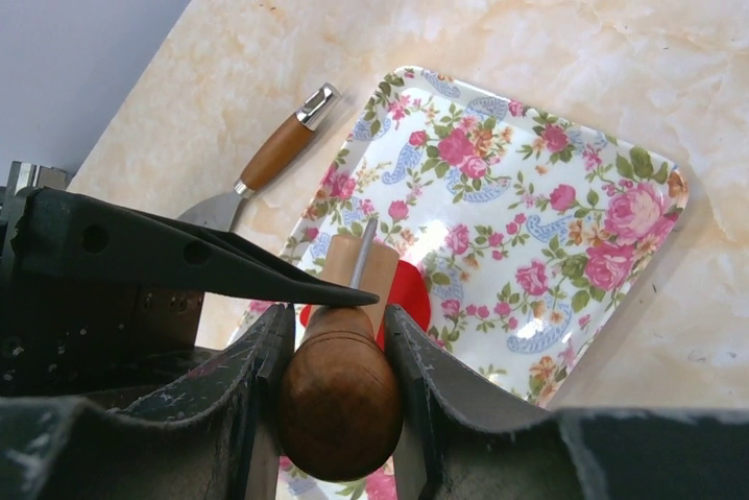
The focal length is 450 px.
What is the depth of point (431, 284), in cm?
29.6
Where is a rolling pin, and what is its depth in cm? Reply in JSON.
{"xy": [339, 405], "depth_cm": 9.4}
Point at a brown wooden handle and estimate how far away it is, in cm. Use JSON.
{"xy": [287, 142], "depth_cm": 37.2}
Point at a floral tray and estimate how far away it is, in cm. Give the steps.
Position in the image: (521, 203)
Edges: (350, 134), (624, 297)
Span in the image = sqrt((624 - 350)^2 + (297 - 134)^2) = 319 px
Real span: about 21.3 cm
Depth = focal length * real span / span in the image = 450 * 21.3 / 319 = 30.0 cm
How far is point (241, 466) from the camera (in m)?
0.076
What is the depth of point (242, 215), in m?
0.415
